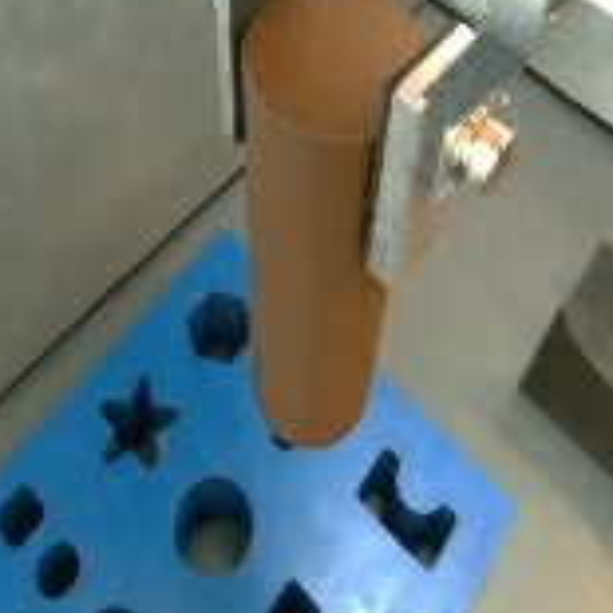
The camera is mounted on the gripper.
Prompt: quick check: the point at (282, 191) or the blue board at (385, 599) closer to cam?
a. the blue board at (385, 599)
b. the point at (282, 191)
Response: b. the point at (282, 191)

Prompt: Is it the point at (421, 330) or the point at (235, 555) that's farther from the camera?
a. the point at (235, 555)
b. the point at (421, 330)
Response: b. the point at (421, 330)

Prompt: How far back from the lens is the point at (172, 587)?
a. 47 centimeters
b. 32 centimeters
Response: b. 32 centimeters

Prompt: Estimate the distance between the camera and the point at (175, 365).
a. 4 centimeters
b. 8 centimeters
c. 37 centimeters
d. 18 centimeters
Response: c. 37 centimeters

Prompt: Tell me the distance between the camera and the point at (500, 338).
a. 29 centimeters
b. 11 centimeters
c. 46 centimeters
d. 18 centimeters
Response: c. 46 centimeters

